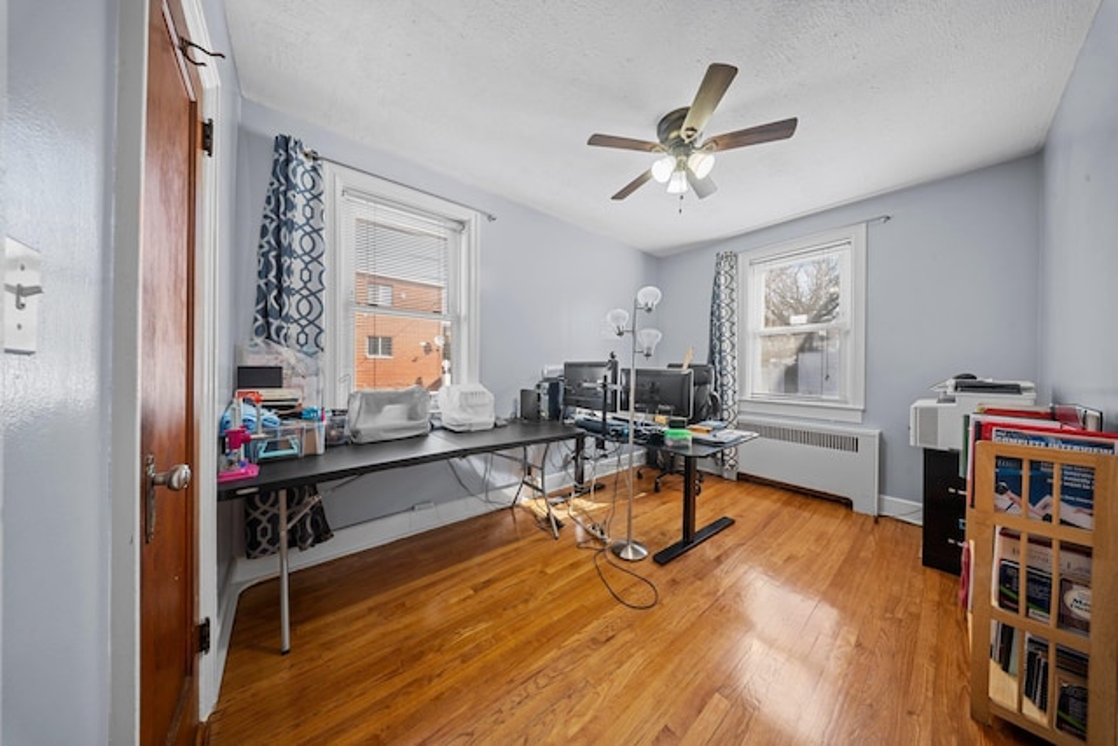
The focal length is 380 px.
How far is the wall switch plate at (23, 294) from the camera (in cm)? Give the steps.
Endpoints: (23, 243), (19, 353)
Real size ≈ 10.7 cm
Size in pixels = sqrt((23 - 19)^2 + (353 - 243)^2) = 110 px
Depth = focal length * real size / size in pixels = 380 * 10.7 / 110 = 37.0 cm
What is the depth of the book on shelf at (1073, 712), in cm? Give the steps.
Endpoints: (1073, 677), (1071, 735)
Real size ≈ 18.2 cm
Size in pixels = sqrt((1073 - 1071)^2 + (735 - 677)^2) = 58 px
Depth = focal length * real size / size in pixels = 380 * 18.2 / 58 = 119.2 cm
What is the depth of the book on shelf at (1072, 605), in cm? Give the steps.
Endpoints: (1075, 580), (1073, 631)
Real size ≈ 16.2 cm
Size in pixels = sqrt((1075 - 1073)^2 + (631 - 580)^2) = 51 px
Depth = focal length * real size / size in pixels = 380 * 16.2 / 51 = 120.7 cm
